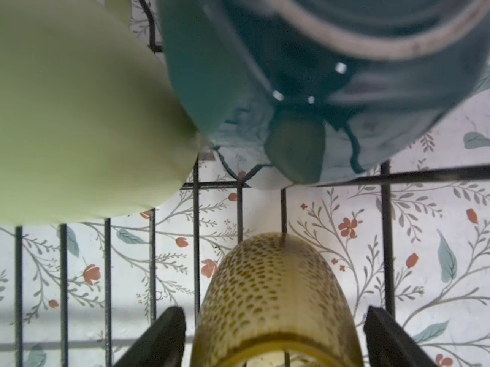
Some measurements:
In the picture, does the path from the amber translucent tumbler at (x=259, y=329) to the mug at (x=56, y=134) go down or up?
up
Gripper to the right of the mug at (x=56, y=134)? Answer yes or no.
Yes.
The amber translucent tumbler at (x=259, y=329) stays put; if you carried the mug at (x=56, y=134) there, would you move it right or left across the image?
right
